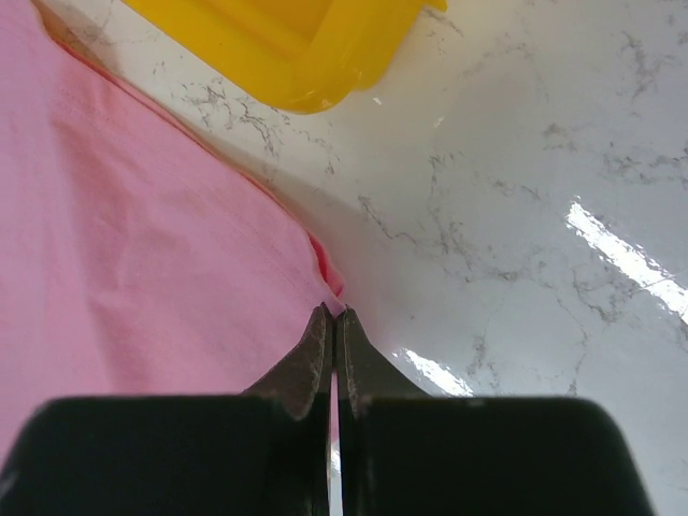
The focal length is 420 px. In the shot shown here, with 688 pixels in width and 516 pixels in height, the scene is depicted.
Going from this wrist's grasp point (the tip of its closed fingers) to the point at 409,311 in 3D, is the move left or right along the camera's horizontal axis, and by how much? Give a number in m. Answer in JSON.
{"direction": "right", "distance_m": 0.028}

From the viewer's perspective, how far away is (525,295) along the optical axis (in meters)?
0.150

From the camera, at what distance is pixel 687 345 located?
0.440 ft

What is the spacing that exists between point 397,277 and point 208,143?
104 mm

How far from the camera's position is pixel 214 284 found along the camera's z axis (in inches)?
7.82

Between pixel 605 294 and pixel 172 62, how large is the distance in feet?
0.658

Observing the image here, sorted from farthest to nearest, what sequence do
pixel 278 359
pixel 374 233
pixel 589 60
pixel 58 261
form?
1. pixel 58 261
2. pixel 278 359
3. pixel 374 233
4. pixel 589 60

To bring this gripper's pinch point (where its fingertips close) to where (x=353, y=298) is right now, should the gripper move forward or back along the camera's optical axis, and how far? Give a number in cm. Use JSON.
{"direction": "forward", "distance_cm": 2.6}

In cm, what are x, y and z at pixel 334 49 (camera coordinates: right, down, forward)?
(-0.2, -4.9, 9.8)

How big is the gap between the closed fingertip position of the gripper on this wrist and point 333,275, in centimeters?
2.8

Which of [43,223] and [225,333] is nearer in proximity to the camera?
[225,333]

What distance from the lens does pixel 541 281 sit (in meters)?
0.147

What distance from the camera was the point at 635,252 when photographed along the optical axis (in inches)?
5.32

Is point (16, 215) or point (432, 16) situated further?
point (16, 215)

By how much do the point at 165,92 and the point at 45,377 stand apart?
0.194 m

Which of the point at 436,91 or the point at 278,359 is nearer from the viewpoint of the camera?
the point at 436,91

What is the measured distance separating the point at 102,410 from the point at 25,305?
0.281 metres

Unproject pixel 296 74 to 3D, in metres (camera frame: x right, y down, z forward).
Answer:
(-0.011, -0.045, 0.102)

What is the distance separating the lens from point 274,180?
0.180 m

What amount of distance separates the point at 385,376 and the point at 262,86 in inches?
3.02

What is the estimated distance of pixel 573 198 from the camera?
13.9 centimetres

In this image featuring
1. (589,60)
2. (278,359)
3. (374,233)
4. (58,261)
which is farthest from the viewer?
(58,261)

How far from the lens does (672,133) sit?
0.127 meters

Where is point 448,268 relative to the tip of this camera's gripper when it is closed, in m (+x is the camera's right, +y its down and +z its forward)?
(0.042, -0.017, 0.009)

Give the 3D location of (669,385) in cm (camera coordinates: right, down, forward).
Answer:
(10.8, 4.2, 13.8)

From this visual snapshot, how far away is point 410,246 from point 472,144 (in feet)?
0.142

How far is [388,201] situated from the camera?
0.163m
